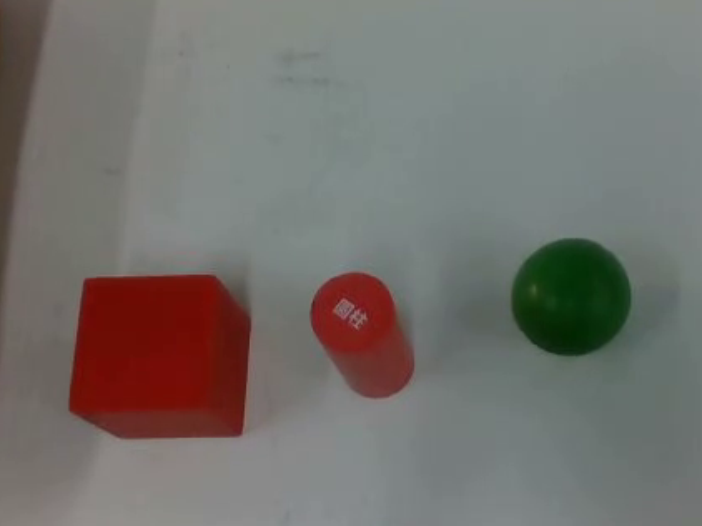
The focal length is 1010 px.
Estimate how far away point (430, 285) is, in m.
0.410
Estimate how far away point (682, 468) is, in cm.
37.9
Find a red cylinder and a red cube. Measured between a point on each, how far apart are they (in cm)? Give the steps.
Red cylinder: pixel (353, 312), depth ≈ 34.3 cm
Red cube: pixel (160, 358), depth ≈ 35.5 cm
Gap in the image plane ≈ 7.0 cm
Depth gap = 35.5 - 34.3 = 1.2 cm
Distance = sqrt(gap in the image plane^2 + depth gap^2) = sqrt(7.0^2 + 1.2^2) = 7.1 cm
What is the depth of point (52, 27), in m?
0.463
